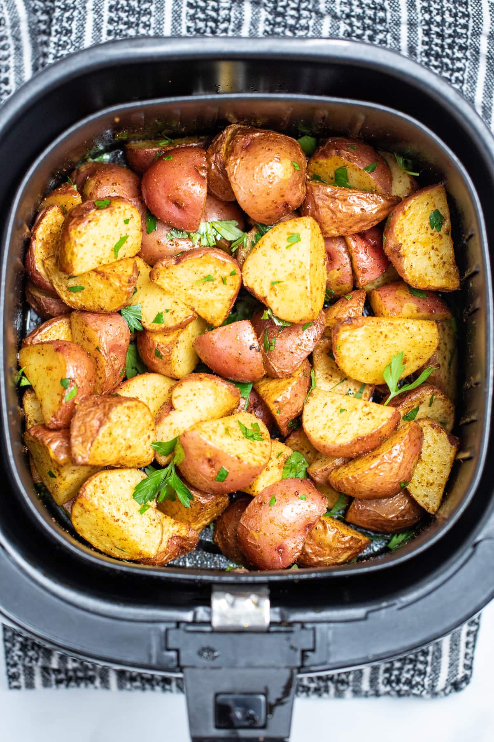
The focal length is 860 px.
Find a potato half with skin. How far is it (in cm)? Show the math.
Position in the image: (126, 521)
Endpoints: (78, 493), (182, 553)
Size in pixels = √((182 - 78)² + (553 - 493)²) = 120 px
Real size ≈ 5.6 cm
Depth = focal length · real size / size in pixels = 860 · 5.6 / 120 = 40.1 cm
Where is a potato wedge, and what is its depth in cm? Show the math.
Position in the image: (382, 345)
Endpoints: (332, 351), (438, 339)
Size in pixels = √((438 - 332)² + (351 - 339)²) = 107 px
Real size ≈ 5.1 cm
Depth = focal length · real size / size in pixels = 860 · 5.1 / 107 = 41.0 cm
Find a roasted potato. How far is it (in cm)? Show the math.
Position in the image: (289, 270)
Endpoints: (289, 219), (289, 321)
Size in pixels = 321 - 219 = 102 px
Real size ≈ 4.7 cm
Depth = focal length · real size / size in pixels = 860 · 4.7 / 102 = 39.6 cm
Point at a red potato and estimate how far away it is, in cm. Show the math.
Position in the image: (279, 522)
Endpoints: (250, 560), (310, 482)
Size in pixels = √((310 - 250)² + (560 - 482)²) = 98 px
Real size ≈ 4.6 cm
Depth = focal length · real size / size in pixels = 860 · 4.6 / 98 = 40.4 cm
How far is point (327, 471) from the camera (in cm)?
41.8
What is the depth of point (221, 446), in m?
0.386
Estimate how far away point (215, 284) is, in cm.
40.4
